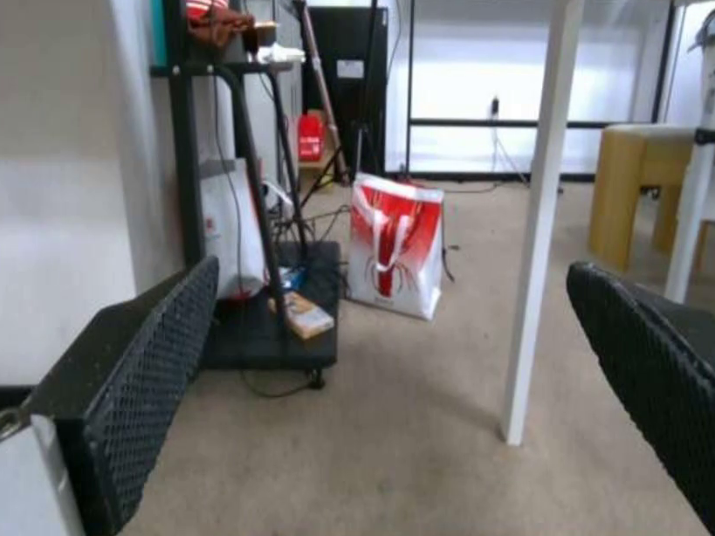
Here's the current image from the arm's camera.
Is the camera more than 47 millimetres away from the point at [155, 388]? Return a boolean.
true
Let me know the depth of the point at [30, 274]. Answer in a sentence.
In camera coordinates, the point at [30, 274] has a depth of 88.2 centimetres.
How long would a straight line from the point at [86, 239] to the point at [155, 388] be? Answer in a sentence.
The estimated distance from the point at [155, 388] to the point at [86, 239] is 93.8 centimetres.
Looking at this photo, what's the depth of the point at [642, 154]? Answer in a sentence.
The distance from the camera to the point at [642, 154] is 159.1 centimetres.
